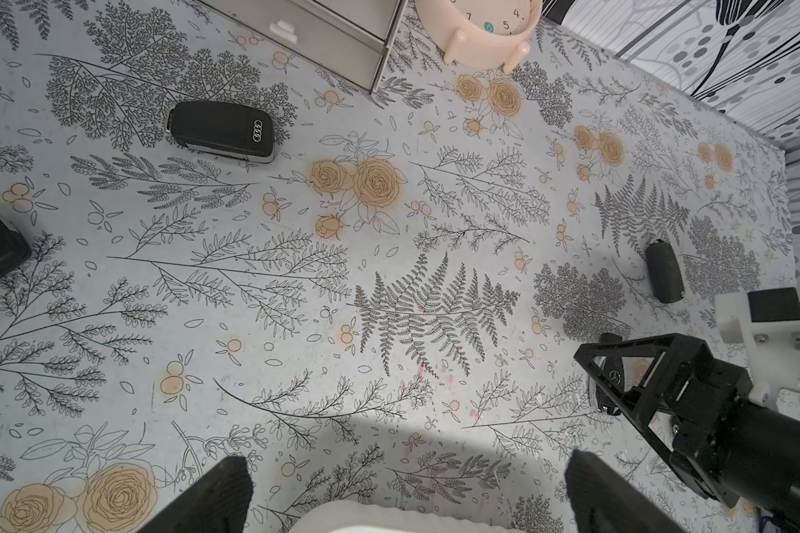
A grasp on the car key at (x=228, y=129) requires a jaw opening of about 3.5 cm.
